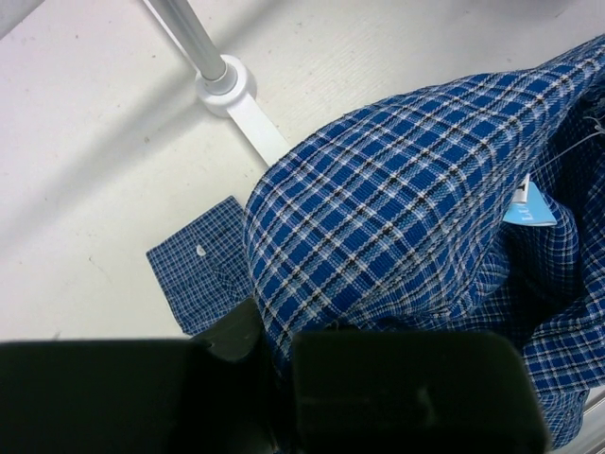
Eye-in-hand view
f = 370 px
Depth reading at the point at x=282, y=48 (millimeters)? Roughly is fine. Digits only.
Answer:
396
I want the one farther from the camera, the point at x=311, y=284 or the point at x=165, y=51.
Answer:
point at x=165, y=51
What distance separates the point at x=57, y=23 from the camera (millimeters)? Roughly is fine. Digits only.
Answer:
467
